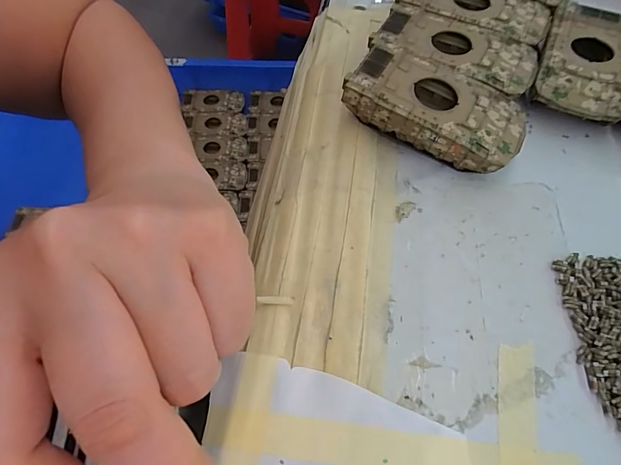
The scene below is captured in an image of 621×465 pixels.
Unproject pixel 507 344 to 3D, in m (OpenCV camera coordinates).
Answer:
(0.087, 0.050, 0.175)

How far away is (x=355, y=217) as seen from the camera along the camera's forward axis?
201 millimetres

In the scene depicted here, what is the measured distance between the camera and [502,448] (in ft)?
0.509

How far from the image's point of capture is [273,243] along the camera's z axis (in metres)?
0.197

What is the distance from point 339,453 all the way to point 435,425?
0.039 m

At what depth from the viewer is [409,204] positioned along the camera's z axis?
0.698 ft

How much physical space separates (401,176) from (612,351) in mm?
125

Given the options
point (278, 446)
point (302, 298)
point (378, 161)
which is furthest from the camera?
point (378, 161)

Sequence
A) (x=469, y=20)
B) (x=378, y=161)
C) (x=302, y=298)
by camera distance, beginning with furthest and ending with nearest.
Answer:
(x=469, y=20), (x=378, y=161), (x=302, y=298)

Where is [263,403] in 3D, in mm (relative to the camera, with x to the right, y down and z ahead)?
(-19, 69, 161)

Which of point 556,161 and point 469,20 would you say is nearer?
point 556,161

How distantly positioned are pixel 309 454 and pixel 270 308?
0.060m

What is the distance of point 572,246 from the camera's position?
201mm

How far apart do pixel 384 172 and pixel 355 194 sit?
0.027m

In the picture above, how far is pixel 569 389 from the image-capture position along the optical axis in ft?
0.545

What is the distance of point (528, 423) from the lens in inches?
6.28

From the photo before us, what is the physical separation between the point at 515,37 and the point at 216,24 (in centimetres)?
146.4

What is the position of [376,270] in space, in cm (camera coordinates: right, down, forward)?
(3.2, 1.8, 19.1)

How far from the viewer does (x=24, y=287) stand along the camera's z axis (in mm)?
92

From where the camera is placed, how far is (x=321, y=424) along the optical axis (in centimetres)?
15.7

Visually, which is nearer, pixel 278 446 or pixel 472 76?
pixel 278 446

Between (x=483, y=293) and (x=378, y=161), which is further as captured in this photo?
(x=378, y=161)

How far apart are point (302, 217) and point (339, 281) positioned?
0.040 metres
